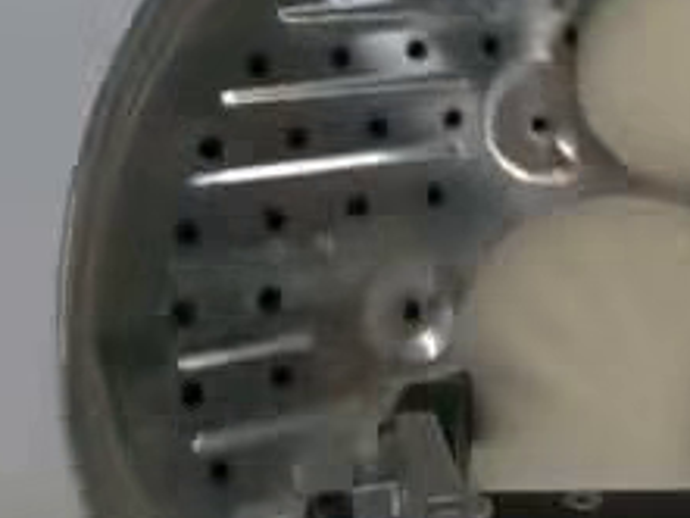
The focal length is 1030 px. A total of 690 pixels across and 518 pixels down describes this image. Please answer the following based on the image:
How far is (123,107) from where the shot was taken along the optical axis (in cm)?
24.7

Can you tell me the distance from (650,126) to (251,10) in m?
0.13

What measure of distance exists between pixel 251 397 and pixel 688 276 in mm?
142

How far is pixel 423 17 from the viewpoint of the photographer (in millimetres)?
328

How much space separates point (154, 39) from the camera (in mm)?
246

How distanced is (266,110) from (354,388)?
88mm

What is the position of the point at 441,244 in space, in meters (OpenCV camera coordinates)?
(0.031, -0.005, 0.329)

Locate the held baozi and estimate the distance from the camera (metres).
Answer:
(638,347), 0.225 metres

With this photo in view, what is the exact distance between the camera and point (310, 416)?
322 millimetres

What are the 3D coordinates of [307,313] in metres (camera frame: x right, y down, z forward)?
(-0.009, 0.016, 0.322)

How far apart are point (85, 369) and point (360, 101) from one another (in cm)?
12.1

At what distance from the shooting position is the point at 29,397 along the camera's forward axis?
452 millimetres

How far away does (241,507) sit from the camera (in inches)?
12.55

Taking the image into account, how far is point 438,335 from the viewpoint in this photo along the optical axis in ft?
1.08

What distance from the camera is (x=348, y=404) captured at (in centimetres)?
32.4
